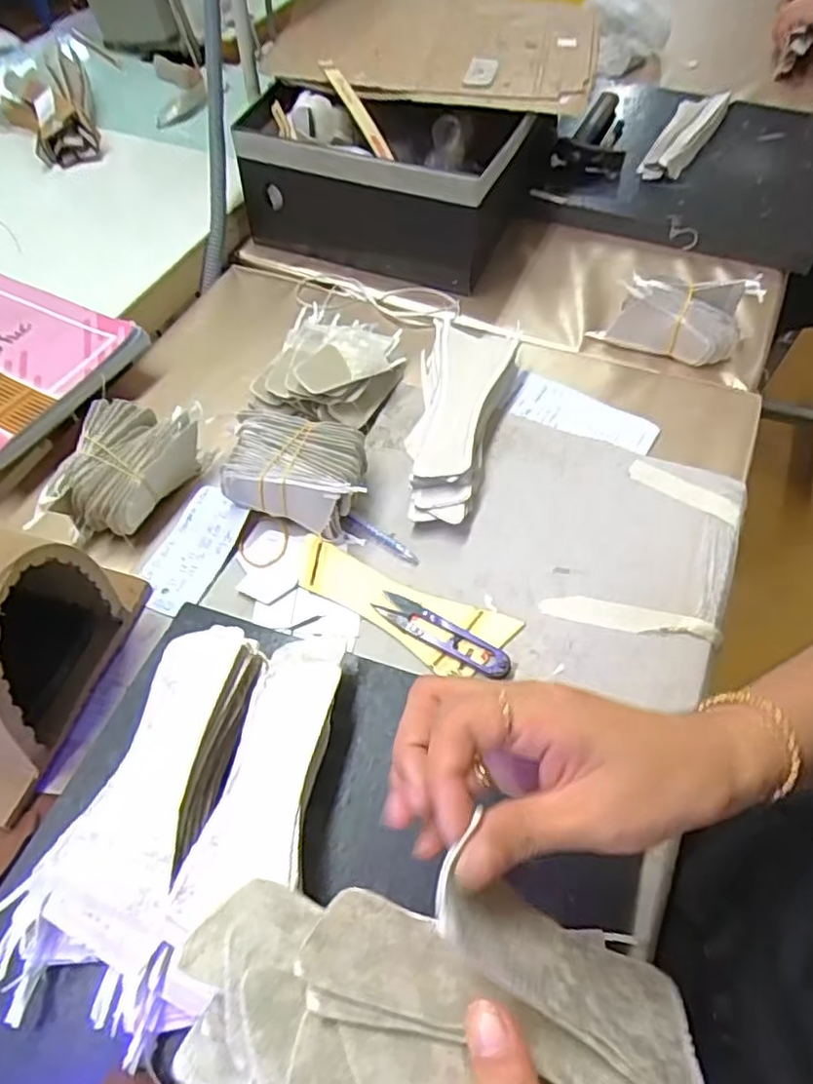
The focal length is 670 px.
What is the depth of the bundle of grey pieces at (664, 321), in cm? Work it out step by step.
Edge pixels: (585, 335), (740, 337)
Actual size ≈ 13.9 cm
Size in pixels = sqrt((740 - 585)^2 + (337 - 335)^2) = 155 px
Depth = focal length * actual size / size in pixels = 670 * 13.9 / 155 = 60.1 cm
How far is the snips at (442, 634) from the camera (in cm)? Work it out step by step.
Edge pixels: (374, 603), (507, 678)
Actual size ≈ 10.1 cm
Size in pixels = sqrt((507 - 374)^2 + (678 - 603)^2) = 153 px
Depth = focal length * actual size / size in pixels = 670 * 10.1 / 153 = 44.2 cm
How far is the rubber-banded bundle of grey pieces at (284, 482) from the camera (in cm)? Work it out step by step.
Edge pixels: (232, 447), (366, 493)
Actual size ≈ 10.4 cm
Size in pixels = sqrt((366 - 232)^2 + (493 - 447)^2) = 142 px
Depth = focal length * actual size / size in pixels = 670 * 10.4 / 142 = 49.1 cm
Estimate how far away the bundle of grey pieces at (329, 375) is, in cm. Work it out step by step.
Edge pixels: (278, 352), (394, 390)
Actual size ≈ 10.4 cm
Size in pixels = sqrt((394 - 278)^2 + (390 - 352)^2) = 122 px
Depth = focal length * actual size / size in pixels = 670 * 10.4 / 122 = 57.1 cm
